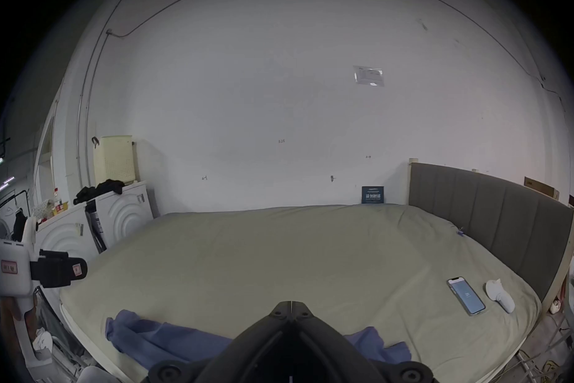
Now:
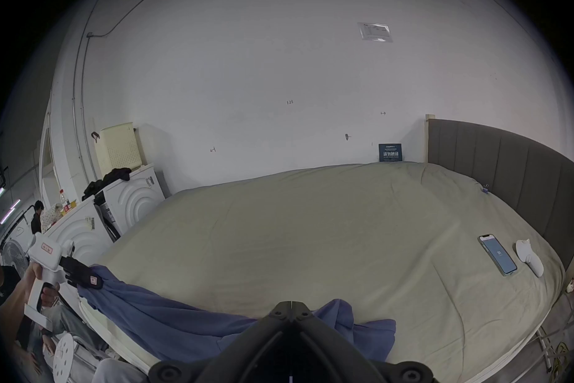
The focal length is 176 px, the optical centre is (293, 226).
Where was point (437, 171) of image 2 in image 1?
[415, 214]
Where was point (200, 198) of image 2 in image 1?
[188, 224]
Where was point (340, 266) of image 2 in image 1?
[311, 307]
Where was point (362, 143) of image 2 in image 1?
[347, 185]
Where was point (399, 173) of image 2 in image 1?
[379, 216]
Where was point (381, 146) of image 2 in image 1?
[364, 188]
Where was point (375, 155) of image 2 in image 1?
[358, 197]
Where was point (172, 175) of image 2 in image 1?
[163, 196]
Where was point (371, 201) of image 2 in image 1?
[348, 245]
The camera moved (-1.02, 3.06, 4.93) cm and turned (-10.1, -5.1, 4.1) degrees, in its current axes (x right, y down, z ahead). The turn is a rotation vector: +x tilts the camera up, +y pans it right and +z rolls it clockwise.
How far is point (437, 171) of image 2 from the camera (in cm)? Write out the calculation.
Same point in image 1: (415, 214)
Lens distortion: too large to triangulate
Depth: about 69.9 cm
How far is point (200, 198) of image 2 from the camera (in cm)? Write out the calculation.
Same point in image 1: (188, 224)
Lens distortion: too large to triangulate
Depth: about 95.6 cm
